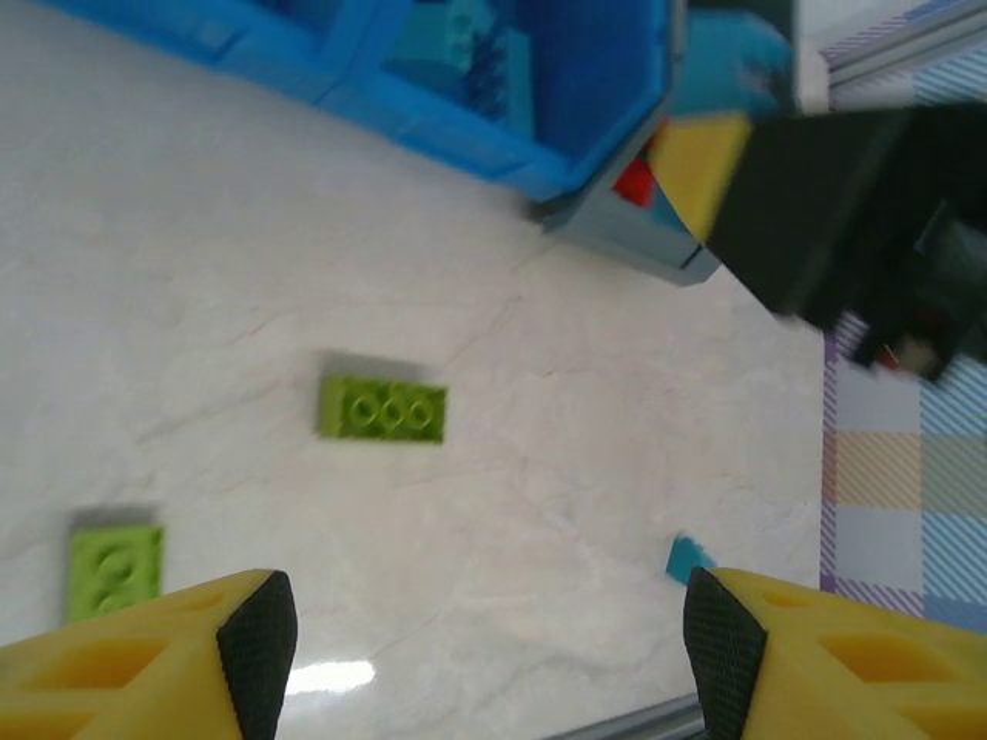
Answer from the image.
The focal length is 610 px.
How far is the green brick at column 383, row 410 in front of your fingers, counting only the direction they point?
194 millimetres
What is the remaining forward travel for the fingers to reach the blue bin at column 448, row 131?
253 millimetres
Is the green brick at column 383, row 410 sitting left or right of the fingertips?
Left
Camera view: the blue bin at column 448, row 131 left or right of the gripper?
Left
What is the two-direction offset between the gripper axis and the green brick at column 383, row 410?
51 millimetres to the left, then 77 millimetres down
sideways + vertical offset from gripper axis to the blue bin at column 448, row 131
18 millimetres to the left, then 48 millimetres up
